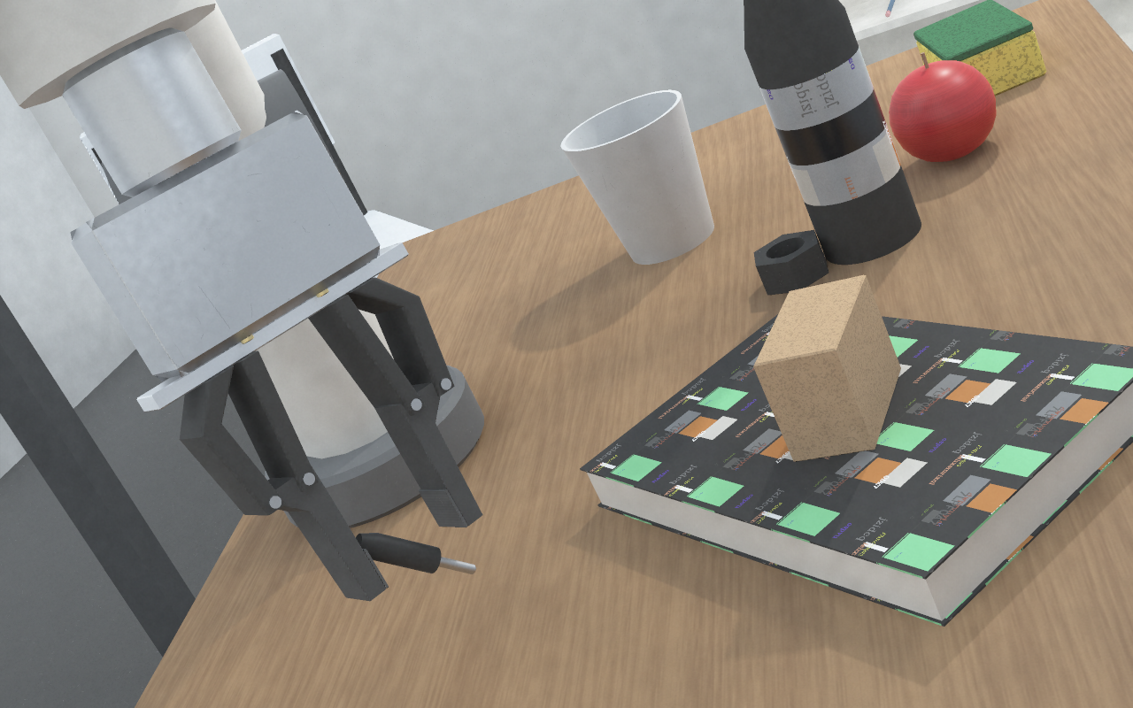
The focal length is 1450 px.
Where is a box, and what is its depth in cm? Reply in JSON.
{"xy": [828, 369], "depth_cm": 60.8}
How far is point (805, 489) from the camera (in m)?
0.62
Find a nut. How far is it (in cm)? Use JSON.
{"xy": [790, 262], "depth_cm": 84.6}
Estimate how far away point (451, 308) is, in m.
1.09
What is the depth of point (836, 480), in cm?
61.4
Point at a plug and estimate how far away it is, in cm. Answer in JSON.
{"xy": [409, 554], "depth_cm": 55.1}
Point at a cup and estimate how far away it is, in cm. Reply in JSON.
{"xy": [644, 175], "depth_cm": 95.3}
